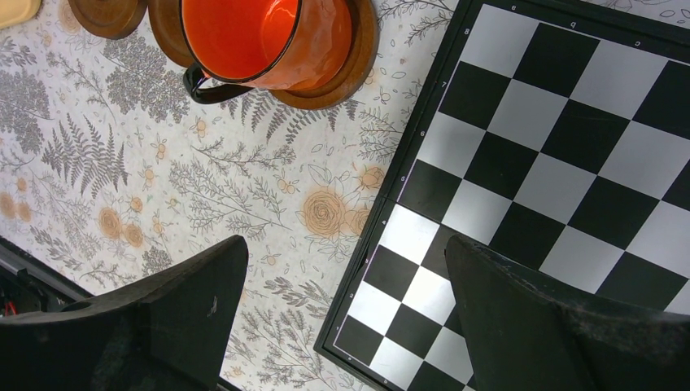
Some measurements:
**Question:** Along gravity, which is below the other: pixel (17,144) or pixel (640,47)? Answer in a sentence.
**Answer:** The one that's lower is pixel (17,144).

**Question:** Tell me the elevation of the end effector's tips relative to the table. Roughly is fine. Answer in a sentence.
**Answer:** The fingertips are 143 mm off the table.

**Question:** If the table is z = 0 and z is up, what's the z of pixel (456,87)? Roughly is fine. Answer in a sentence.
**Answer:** Relative to the table, the height of pixel (456,87) is 21 mm.

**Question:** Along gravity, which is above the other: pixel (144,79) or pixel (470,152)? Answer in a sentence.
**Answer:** The one that's higher is pixel (470,152).

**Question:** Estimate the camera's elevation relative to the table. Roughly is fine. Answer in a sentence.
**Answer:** The camera is 276 mm above the table.

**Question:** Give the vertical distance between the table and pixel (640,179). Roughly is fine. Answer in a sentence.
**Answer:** Pixel (640,179) is 22 mm above the table.

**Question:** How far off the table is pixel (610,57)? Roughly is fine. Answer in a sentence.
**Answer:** Pixel (610,57) is 21 mm above the table.

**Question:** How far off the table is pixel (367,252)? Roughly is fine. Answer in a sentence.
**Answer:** Measured up from the table, pixel (367,252) is at 20 mm.

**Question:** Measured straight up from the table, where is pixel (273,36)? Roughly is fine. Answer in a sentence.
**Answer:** Measured up from the table, pixel (273,36) is at 17 mm.

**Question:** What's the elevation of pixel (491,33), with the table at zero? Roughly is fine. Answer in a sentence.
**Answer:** Pixel (491,33) is 21 mm above the table.

